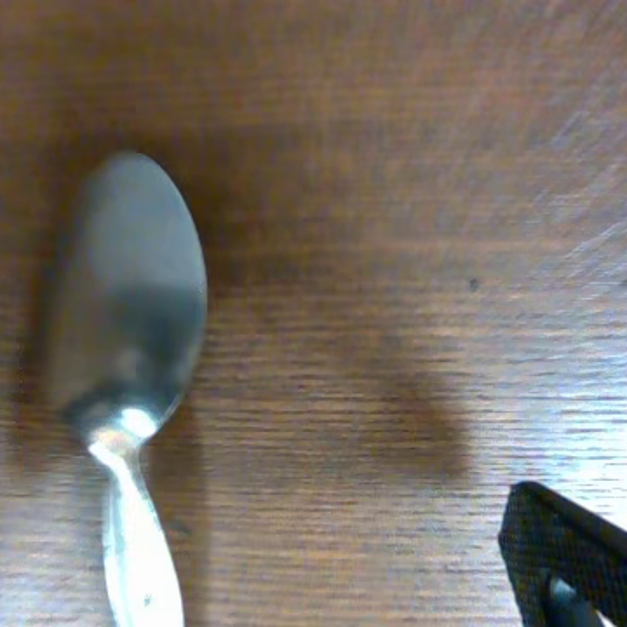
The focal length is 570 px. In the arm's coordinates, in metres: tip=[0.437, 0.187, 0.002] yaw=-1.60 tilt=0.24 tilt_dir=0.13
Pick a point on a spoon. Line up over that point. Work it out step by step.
Spoon: at (126, 321)
Going straight down, the gripper lands at: (245, 481)
Error right in the picture ≈ -0.020 m
Error up in the picture ≈ 0.032 m
Picture right, in the arm's axes = (cos(yaw), sin(yaw)) = (cos(-1.60), sin(-1.60)) = (-0.029, -1.000)
Picture up, in the arm's axes = (-sin(yaw), cos(yaw)) = (1.000, -0.029)
Move = error right × picture right + error up × picture up = -0.020 × (-0.029, -1.000) + 0.032 × (1.000, -0.029) = (0.033, 0.019) m
Goal = tip + move = (0.437, 0.187) + (0.033, 0.019) = (0.470, 0.206) m
Distance to move = √(0.033² + 0.019²) = 0.038 m
Lined up to begin with (within 0.02 m)? 0.038 ≥ 0.02, so no
